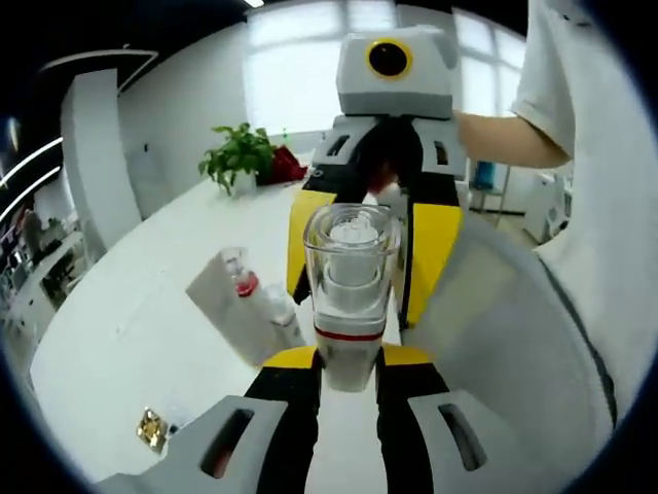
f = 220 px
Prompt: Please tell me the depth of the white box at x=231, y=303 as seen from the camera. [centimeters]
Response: 21.2 centimeters

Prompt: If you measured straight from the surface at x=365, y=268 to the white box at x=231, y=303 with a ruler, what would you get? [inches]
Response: 7.8 inches

